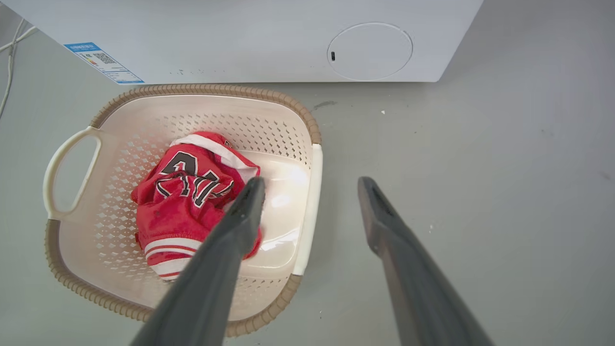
Operator: How much jaw opening does the round cover require?
Robot: 117 mm
Operator: What's the depth of the round cover in this frame?
Robot: 336 mm
